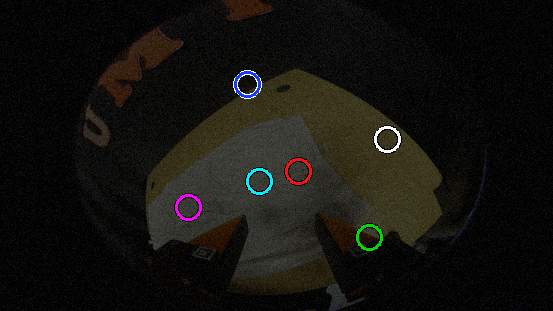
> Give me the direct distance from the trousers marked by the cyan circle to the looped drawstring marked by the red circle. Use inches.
about 3 in
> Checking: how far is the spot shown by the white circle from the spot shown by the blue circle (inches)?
about 20 in
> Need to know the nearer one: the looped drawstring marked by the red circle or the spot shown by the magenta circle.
the looped drawstring marked by the red circle
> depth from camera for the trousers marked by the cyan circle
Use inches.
about 11 in
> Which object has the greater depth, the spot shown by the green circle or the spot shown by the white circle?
the spot shown by the white circle
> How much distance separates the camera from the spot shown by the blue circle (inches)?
about 18 in
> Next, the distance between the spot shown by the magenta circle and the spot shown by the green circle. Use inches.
about 16 in
